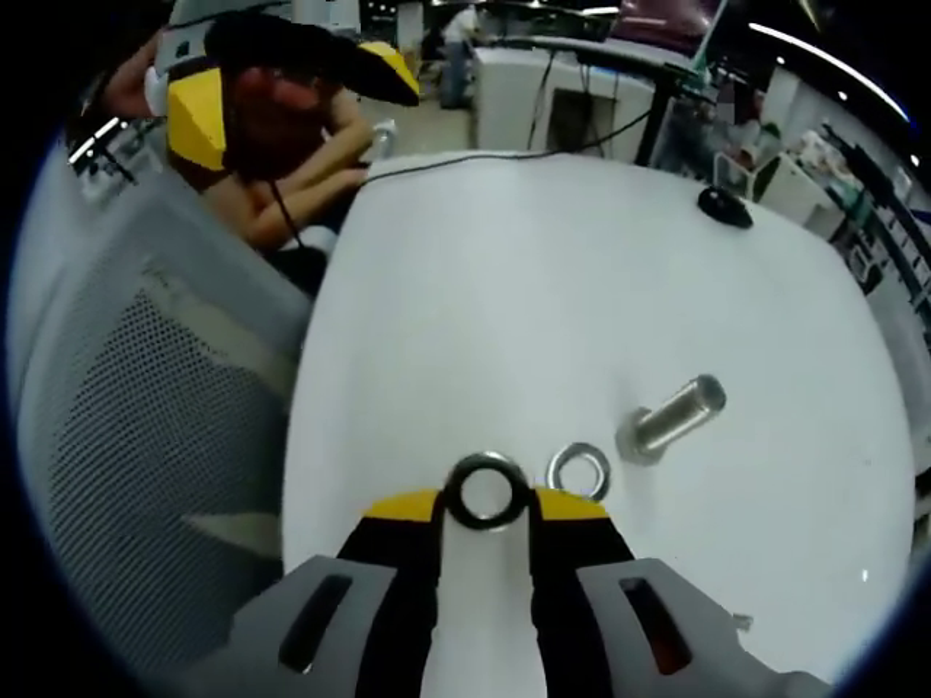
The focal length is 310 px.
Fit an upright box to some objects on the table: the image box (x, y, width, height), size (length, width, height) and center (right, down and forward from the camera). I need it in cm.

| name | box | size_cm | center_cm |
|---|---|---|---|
| silver metal bolt | [615, 375, 111, 90] | [2.6, 2.2, 6.7] | [9.3, 3.6, 12.1] |

